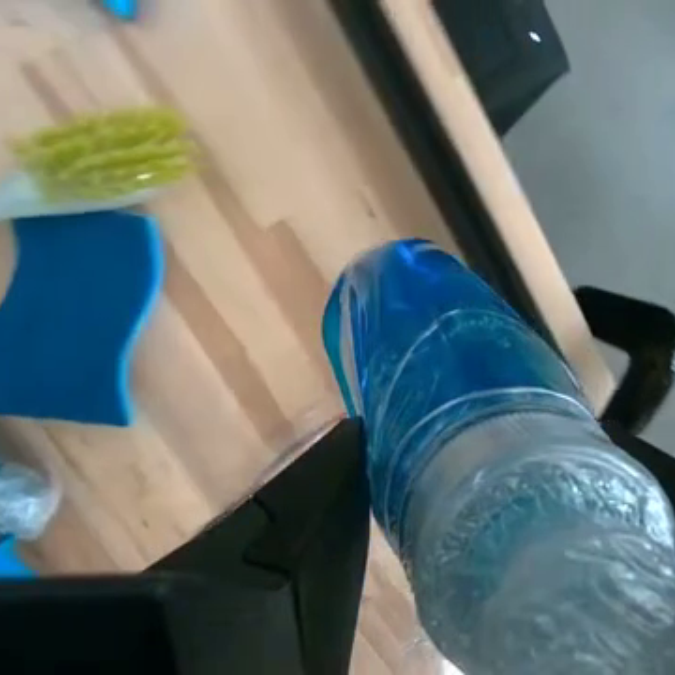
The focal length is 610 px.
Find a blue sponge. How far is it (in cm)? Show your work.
Location: (59, 338)
Endpoints: (47, 418), (93, 213)
Size in the image = sqrt((93 - 47)**2 + (418 - 213)**2) = 210 px
Physical size ~ 10.1 cm
Distance = focal length * physical size / size in the image = 610 * 10.1 / 210 = 29.3 cm
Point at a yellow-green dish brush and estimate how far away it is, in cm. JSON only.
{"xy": [100, 162], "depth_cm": 27.5}
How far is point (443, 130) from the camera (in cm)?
29.8
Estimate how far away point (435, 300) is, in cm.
11.3
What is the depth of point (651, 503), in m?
0.07
